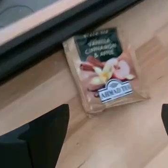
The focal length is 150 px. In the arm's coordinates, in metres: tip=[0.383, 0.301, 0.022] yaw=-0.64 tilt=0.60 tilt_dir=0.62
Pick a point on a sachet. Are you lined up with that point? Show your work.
Sachet: pixel (106, 70)
Going straight down, the gripper lands at: (108, 112)
Offset right in the image ~ -0.003 m
Offset up in the image ~ 0.038 m
Image right, in the arm's axes = (cos(yaw), sin(yaw)) = (cos(-0.64), sin(-0.64)) = (0.802, -0.597)
Image up, in the arm's axes = (-sin(yaw), cos(yaw)) = (0.597, 0.802)
Move = offset right * image right + offset up * image up = -0.003 * (0.802, -0.597) + 0.038 * (0.597, 0.802) = (0.020, 0.032) m
Target = tip + move = (0.383, 0.301) + (0.020, 0.032) = (0.403, 0.333) m
Distance to move = sqrt(0.020**2 + 0.032**2) = 0.038 m
Lined up (within 0.02 m)? 0.038 >= 0.02, so no
